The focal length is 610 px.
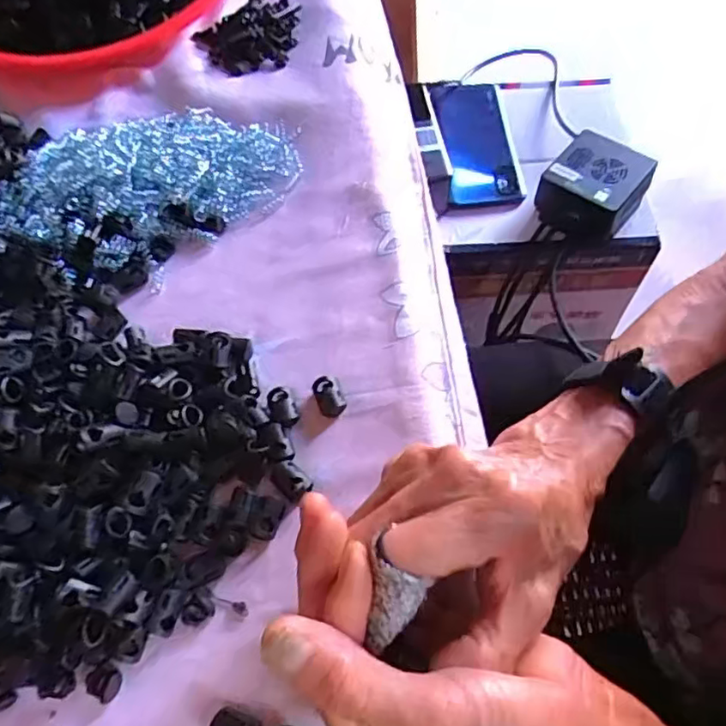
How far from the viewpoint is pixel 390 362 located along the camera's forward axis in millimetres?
330

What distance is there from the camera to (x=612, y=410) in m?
0.301

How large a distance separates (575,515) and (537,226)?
37.6 centimetres

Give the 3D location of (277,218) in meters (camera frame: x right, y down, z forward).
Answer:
(-0.053, -0.090, 0.380)

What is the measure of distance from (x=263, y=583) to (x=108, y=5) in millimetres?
425

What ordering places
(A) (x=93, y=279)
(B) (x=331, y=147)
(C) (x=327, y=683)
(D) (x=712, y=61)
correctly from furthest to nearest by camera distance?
(D) (x=712, y=61), (B) (x=331, y=147), (A) (x=93, y=279), (C) (x=327, y=683)

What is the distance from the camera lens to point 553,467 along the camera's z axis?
0.267m

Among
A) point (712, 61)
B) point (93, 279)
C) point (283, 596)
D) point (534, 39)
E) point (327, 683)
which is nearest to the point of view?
point (327, 683)

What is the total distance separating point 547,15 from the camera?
910mm

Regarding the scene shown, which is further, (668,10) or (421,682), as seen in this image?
(668,10)

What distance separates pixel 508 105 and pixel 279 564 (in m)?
0.555

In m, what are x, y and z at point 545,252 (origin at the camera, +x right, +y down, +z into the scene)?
(0.170, -0.103, 0.567)

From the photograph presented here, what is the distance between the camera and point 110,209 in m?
0.365

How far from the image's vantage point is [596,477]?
0.276m

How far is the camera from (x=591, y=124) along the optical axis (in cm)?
135.0

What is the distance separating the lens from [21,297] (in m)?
0.361

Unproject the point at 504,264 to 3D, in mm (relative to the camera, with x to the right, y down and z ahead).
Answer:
(134, -93, 576)

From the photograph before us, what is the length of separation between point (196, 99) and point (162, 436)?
264 mm

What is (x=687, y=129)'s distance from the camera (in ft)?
4.826

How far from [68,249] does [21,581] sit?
0.628 feet

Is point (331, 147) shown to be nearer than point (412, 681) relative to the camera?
No

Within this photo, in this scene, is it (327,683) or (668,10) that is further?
(668,10)

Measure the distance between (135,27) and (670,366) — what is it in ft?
1.418
